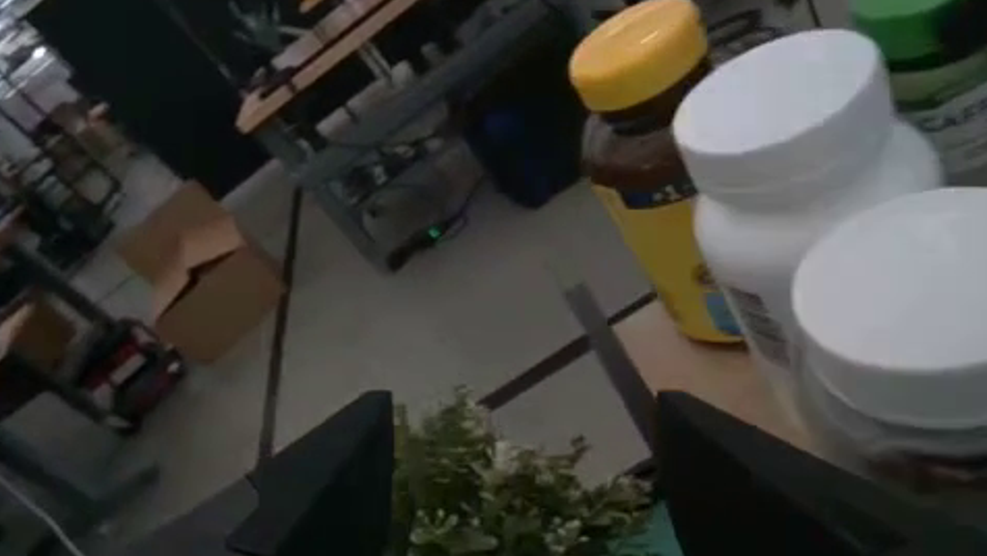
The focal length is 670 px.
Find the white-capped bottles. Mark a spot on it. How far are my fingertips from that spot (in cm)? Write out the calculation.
Where the fingertips would meet: at (526, 425), depth ≈ 11.0 cm
White-capped bottles: at (954, 343), depth ≈ 11.7 cm
Ahead = object depth − fingertip depth = 11.7 − 11.0 = 0.7 cm
Right of the fingertips ≈ 7.6 cm
Down from the fingertips ≈ -1.3 cm
Straight-line distance = √(ahead² + right² + down²) = √(0.7² + 7.6² + (-1.3)²) = 7.7 cm
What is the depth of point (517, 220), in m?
2.457
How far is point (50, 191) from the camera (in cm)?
452.2
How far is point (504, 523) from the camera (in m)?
0.252
